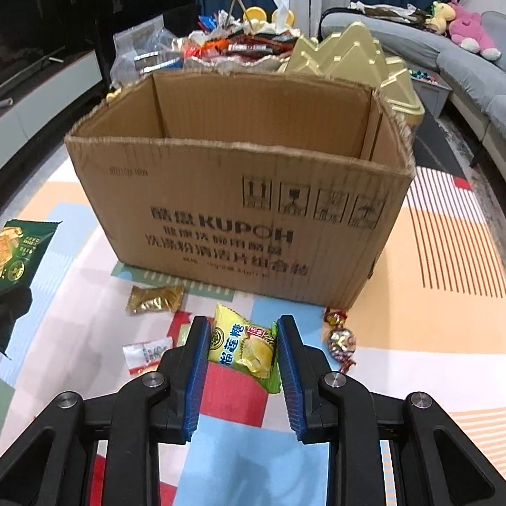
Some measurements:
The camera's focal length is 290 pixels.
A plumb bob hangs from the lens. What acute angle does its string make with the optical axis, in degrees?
around 36 deg
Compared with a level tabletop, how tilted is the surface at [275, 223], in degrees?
around 88 deg
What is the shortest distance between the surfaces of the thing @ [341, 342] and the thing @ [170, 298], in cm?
around 12.8 cm
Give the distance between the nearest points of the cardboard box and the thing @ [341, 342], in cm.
around 1.9 cm
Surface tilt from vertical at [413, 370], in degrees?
around 90 deg
